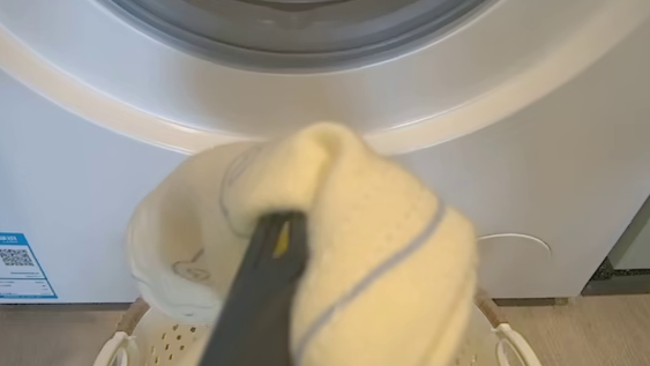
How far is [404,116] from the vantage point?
419 mm

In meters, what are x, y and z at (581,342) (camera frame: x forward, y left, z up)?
(0.612, -0.268, -0.167)

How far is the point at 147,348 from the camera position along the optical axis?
45.8 cm

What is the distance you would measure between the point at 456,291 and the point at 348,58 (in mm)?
323

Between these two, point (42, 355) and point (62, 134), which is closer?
point (62, 134)

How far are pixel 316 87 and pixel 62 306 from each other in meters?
0.407

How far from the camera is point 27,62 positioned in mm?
359

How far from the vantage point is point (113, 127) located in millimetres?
395

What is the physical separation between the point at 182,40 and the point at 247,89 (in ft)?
0.191

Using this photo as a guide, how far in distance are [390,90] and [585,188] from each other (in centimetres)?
19.4

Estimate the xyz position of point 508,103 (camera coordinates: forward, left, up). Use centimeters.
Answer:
(39.5, -13.0, 5.5)

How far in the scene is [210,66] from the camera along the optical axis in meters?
0.380

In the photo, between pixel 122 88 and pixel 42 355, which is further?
pixel 42 355

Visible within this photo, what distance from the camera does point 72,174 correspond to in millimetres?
431

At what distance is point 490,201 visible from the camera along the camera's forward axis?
475 mm

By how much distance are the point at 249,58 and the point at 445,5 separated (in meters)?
0.134

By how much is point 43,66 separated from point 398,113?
250 mm

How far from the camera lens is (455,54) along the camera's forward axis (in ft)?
1.246

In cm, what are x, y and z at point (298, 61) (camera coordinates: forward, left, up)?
(38.2, 1.8, 8.2)

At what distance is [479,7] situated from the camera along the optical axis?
0.353m
